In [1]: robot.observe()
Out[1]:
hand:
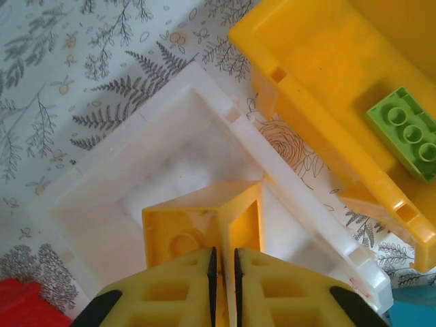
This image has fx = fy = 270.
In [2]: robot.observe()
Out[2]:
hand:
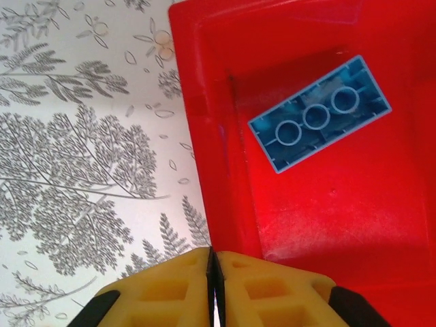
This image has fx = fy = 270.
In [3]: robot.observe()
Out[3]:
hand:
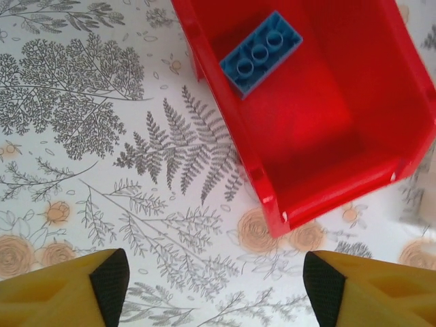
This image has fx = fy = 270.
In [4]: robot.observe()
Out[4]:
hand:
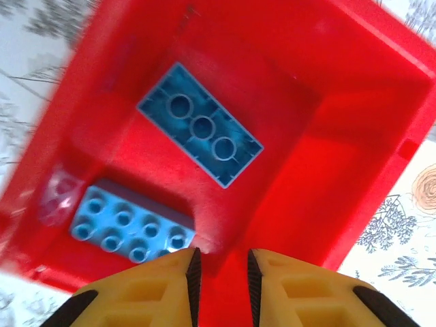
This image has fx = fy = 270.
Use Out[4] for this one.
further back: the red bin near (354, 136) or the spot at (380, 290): the spot at (380, 290)
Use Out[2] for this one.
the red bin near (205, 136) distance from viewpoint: 4.2 in
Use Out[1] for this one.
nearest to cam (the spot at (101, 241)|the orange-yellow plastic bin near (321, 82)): the spot at (101, 241)
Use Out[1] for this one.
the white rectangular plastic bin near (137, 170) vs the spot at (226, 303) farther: the white rectangular plastic bin near (137, 170)
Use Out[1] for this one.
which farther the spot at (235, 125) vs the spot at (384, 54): the spot at (384, 54)
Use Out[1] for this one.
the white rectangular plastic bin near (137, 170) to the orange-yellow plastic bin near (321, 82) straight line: 6.0 in
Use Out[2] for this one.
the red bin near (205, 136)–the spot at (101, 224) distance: 4.2 in
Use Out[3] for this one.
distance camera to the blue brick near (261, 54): 8.3 in
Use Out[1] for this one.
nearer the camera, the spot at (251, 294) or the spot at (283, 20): the spot at (251, 294)
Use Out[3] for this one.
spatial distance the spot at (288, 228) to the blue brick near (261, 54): 5.4 in
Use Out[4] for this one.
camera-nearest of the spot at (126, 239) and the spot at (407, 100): the spot at (407, 100)
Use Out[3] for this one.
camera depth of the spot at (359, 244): 9.2 in
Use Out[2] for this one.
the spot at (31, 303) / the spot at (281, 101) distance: 8.0 in
